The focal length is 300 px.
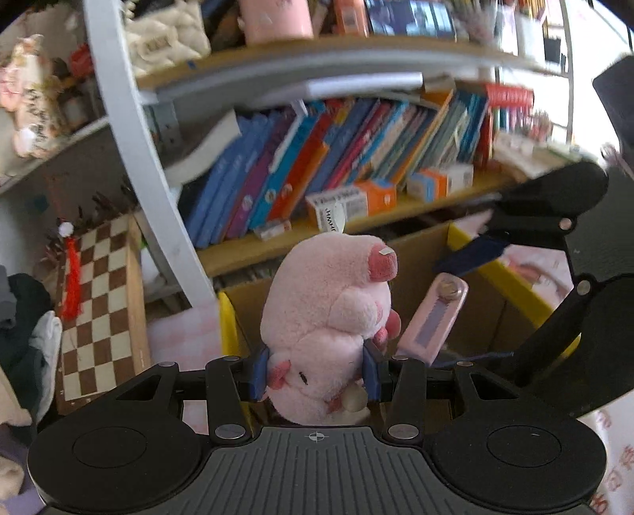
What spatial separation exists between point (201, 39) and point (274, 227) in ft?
0.998

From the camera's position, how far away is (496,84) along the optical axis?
49.8cm

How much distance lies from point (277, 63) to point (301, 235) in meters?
0.283

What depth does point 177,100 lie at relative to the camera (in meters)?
0.475

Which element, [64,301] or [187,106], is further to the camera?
[187,106]

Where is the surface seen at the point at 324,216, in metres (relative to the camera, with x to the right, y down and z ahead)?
(0.009, -0.088, 0.449)

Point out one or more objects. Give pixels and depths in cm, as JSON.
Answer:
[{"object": "yellow box", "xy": [515, 277], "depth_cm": 20.3}]

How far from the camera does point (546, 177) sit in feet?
0.431

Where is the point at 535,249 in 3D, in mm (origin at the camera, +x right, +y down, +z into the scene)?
(366, -40, 399)

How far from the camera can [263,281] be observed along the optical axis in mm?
255

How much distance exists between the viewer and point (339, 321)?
0.130 metres

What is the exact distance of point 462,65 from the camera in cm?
58.7

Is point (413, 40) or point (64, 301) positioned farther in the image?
point (413, 40)

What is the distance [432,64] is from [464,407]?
723mm

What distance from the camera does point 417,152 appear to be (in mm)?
491

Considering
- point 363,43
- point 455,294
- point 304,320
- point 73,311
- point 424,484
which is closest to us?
point 424,484

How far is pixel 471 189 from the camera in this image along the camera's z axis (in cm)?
51.3

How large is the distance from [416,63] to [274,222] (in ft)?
1.579
